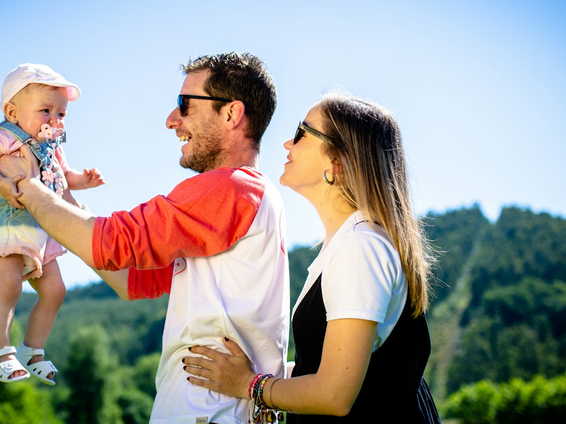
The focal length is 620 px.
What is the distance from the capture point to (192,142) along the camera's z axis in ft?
8.23

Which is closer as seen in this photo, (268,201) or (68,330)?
(268,201)

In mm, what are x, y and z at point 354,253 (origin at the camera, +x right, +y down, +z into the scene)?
(223, 132, 2006)

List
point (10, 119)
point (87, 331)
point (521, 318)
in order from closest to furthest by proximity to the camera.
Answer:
point (10, 119), point (87, 331), point (521, 318)

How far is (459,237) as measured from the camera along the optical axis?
57.2 metres

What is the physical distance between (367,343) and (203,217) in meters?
0.69

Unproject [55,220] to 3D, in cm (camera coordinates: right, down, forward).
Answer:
(-80, 3, 213)

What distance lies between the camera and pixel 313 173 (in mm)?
2395

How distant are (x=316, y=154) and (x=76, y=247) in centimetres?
94

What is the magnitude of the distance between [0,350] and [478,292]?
60391 mm

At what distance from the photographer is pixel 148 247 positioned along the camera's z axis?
2.09 metres

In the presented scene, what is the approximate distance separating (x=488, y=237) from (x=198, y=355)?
6246cm

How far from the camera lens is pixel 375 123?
90.9 inches

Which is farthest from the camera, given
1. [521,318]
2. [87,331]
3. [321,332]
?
[521,318]

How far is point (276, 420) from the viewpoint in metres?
2.23

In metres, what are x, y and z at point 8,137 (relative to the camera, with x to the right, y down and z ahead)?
(-1.11, -0.31, 2.45)

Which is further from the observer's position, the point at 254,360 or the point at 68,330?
the point at 68,330

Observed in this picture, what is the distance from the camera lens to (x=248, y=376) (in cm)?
208

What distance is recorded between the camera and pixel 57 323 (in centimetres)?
5236

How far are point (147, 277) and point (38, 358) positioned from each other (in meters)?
0.58

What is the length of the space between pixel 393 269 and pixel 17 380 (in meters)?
1.49

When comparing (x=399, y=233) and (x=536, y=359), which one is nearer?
(x=399, y=233)

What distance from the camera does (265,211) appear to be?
7.55 feet
